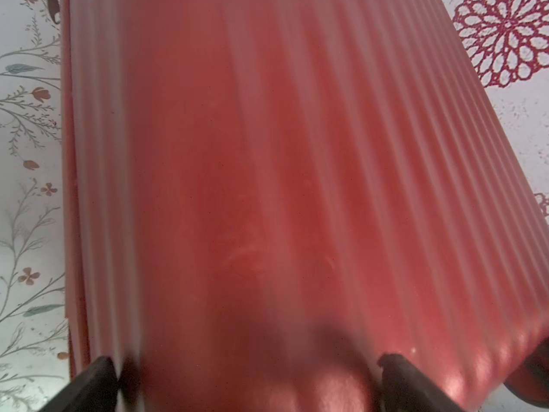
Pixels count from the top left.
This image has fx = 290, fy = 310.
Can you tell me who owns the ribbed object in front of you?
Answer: No, I can't tell from the photo.
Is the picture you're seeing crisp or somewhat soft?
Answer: Somewhat soft and hazy.
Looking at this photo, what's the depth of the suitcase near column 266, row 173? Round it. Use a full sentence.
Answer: From where the picture was taken, the suitcase near column 266, row 173 is about 0.10 meters away.
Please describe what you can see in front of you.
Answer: A large red, ribbed, shiny object that looks like a hard-shell suitcase fills most of the view. It rests on a pale surface patterned with small flowers and leaves on the left and a dark pink lacy motif at the upper right. Two blurry dark shapes, probably my gripper's fingertips, show along the bottom edge.
